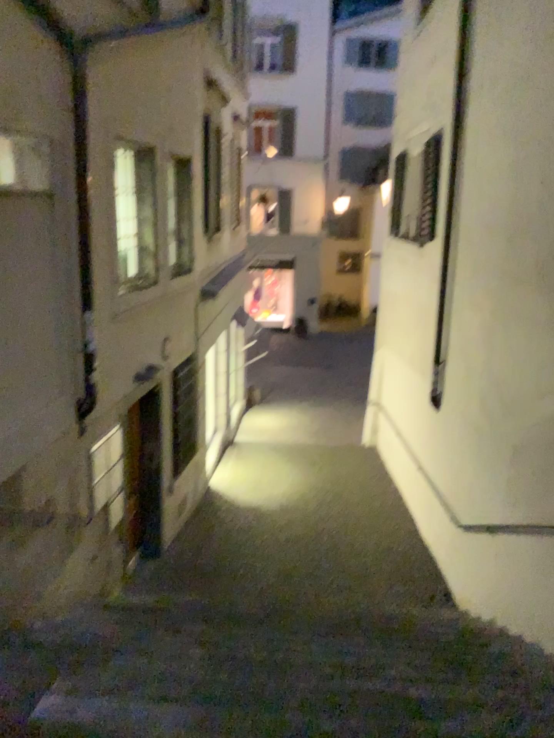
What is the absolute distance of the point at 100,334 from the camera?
4770 millimetres

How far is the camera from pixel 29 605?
406 cm

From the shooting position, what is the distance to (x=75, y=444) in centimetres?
464

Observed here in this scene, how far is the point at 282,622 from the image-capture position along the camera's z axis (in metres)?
4.21

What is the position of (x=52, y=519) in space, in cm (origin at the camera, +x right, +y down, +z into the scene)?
(-159, 113, 438)

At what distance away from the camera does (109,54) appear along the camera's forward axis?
4469 mm

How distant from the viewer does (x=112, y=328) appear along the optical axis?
195 inches

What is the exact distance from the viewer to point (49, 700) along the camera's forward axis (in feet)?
7.34

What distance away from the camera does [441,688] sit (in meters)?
2.73

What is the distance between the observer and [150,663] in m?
2.92

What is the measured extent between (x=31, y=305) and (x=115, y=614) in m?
2.20

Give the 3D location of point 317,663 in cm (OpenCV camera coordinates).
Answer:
(21, 150, 306)

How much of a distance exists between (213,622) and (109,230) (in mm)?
2926

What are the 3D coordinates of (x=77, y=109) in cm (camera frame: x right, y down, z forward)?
(-138, -175, 427)

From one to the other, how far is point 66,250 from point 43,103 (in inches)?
38.6

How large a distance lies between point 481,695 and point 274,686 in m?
0.91
